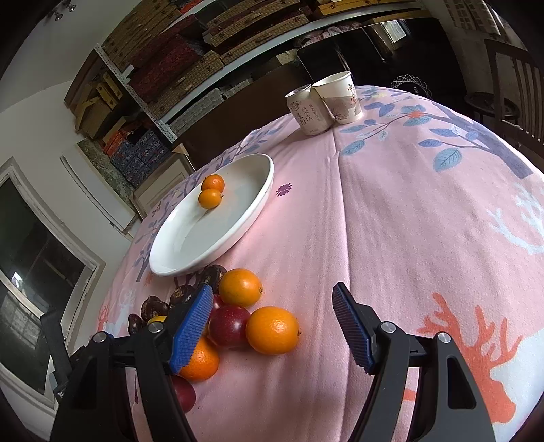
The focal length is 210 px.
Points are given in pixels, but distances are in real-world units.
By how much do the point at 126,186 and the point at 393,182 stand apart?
1.833 m

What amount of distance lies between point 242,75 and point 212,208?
112.7 centimetres

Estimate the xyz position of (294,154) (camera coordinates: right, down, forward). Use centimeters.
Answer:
(3.6, -13.3, 34.3)

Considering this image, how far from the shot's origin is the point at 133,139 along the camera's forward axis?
1229 mm

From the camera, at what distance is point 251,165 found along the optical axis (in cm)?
35.4

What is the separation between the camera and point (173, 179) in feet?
4.067

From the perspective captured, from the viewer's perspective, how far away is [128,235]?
4.346ft

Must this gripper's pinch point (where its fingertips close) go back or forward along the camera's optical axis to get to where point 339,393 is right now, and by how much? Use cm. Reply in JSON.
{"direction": "back", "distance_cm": 3.4}

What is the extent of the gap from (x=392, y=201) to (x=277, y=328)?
0.468 ft

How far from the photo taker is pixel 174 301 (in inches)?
8.49

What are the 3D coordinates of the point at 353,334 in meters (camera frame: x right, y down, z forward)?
(0.034, 0.044, 0.077)

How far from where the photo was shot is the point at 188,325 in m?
0.078

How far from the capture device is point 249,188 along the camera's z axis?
1.097 feet

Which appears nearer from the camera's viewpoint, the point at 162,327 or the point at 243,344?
the point at 162,327

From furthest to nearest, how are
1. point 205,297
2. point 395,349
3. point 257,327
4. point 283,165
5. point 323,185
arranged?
point 283,165, point 323,185, point 257,327, point 205,297, point 395,349

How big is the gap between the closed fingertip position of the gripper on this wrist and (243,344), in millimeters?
53

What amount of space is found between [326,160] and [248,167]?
14.8cm

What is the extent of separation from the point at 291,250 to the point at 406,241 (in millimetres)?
108

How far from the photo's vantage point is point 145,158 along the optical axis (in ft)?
4.210

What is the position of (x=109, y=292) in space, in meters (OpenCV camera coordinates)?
(-0.440, 0.164, 0.420)

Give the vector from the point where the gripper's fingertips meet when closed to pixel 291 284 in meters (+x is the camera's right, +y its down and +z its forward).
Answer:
(0.015, 0.009, 0.046)

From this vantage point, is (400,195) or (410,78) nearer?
(400,195)

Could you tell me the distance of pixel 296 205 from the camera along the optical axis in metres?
0.244

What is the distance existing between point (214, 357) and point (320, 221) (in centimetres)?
16.0

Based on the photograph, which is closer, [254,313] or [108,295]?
[254,313]

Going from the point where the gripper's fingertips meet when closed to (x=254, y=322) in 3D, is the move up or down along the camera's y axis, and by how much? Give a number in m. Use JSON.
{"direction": "down", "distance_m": 0.024}

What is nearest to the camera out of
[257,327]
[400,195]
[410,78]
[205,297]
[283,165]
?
[205,297]
